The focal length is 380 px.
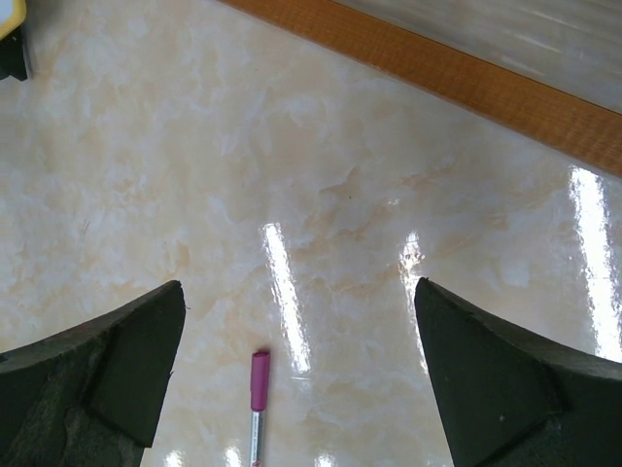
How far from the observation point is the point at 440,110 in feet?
0.64

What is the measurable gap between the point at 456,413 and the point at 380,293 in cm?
11.7

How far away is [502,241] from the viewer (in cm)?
19.1

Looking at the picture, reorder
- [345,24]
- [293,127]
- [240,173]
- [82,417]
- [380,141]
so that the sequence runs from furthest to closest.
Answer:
[240,173] > [293,127] > [380,141] > [345,24] > [82,417]

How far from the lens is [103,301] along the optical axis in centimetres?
33.8

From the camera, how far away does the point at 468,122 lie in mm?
189

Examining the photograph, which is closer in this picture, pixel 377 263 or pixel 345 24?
pixel 345 24

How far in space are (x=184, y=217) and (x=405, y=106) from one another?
0.17 m

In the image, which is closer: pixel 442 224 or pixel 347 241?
pixel 442 224

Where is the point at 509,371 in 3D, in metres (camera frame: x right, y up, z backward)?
(0.043, -0.029, -0.081)

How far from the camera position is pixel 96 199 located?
1.049 ft

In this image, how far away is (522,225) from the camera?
0.19 metres

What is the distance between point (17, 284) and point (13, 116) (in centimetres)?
17.2

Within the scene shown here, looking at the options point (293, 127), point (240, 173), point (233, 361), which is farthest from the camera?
point (233, 361)

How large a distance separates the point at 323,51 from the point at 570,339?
0.20 metres

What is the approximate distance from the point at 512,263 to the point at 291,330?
0.14 meters

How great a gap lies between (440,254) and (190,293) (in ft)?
0.61

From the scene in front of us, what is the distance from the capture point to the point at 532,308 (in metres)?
0.19

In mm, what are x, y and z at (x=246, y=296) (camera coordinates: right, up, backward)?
(-45, -42, -267)

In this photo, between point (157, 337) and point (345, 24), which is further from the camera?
point (345, 24)

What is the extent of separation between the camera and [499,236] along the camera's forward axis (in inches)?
7.55

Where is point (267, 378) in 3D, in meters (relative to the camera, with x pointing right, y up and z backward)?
(-0.030, -0.100, -0.267)

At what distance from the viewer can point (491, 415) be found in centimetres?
8.9
